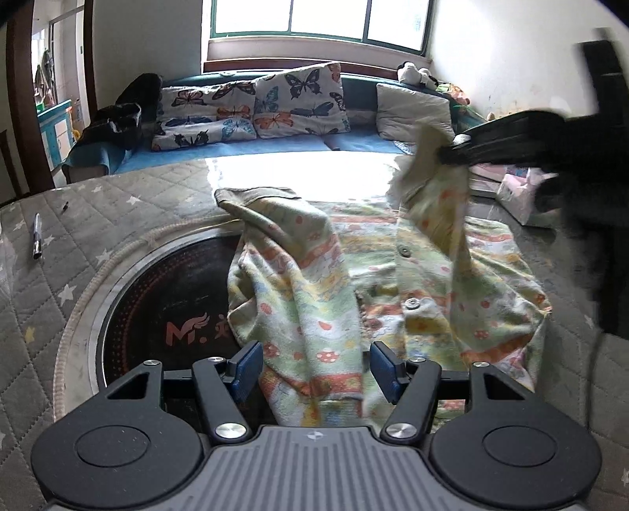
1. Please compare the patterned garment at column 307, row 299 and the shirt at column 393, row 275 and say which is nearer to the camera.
the patterned garment
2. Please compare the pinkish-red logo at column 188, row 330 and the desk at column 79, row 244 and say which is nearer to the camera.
the pinkish-red logo
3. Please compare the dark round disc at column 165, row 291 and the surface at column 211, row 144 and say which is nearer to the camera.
the dark round disc at column 165, row 291
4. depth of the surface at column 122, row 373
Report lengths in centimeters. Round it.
17cm
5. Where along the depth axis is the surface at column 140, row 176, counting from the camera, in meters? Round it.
0.40m
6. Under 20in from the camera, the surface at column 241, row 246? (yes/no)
yes
